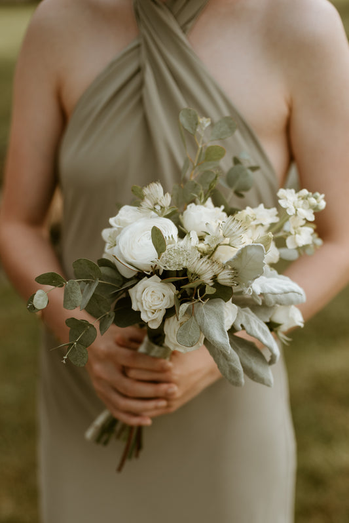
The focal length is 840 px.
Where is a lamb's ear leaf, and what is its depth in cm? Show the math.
Position in the image: (252, 360)
Edges: (232, 334), (271, 386)
Size in pixels = √((271 - 232)² + (386 - 334)²) = 65 px
True size ≈ 7.7 cm
Distance = focal length · true size / size in pixels = 840 · 7.7 / 65 = 99.5 cm
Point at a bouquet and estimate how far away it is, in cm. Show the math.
Position in the image: (192, 271)
Edges: (88, 438), (281, 189)
Size in pixels = √((281 - 88)² + (438 - 189)²) = 315 px
True size ≈ 36.1 cm
Distance = focal length · true size / size in pixels = 840 · 36.1 / 315 = 96.3 cm
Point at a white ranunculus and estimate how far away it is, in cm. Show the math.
Position in the image: (141, 244)
Edges: (118, 267), (167, 218)
Size in pixels = √((167 - 118)² + (267 - 218)²) = 69 px
True size ≈ 7.6 cm
Distance = focal length · true size / size in pixels = 840 · 7.6 / 69 = 92.5 cm
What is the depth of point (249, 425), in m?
1.36
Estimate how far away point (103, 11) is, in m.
1.22
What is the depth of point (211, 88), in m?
1.20
